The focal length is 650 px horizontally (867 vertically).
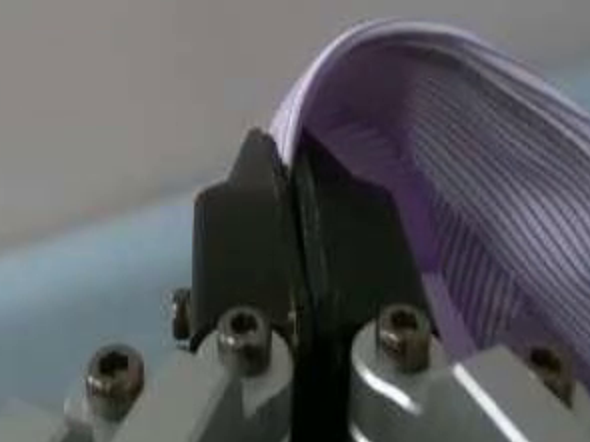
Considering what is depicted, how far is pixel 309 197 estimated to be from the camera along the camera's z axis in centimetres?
12.3

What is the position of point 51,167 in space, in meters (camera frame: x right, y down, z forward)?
(-0.363, -0.061, 0.930)

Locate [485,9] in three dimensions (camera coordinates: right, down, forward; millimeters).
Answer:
(195, -166, 690)

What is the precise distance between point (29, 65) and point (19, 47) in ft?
0.07

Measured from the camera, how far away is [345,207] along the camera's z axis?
0.12m

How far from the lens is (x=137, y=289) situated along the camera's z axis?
2.741 feet

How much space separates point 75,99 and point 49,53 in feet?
0.19

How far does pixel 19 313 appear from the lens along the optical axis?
0.92 m

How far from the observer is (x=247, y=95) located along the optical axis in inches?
31.54

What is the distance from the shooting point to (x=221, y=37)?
0.77 m

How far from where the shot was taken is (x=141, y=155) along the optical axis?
2.899 ft

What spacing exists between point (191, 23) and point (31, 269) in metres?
0.37

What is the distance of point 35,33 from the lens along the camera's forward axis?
2.708 ft

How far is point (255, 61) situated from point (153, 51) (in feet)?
0.44

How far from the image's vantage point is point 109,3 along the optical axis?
30.79 inches

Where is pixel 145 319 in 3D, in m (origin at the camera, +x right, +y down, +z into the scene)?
(-0.199, 0.096, 0.848)
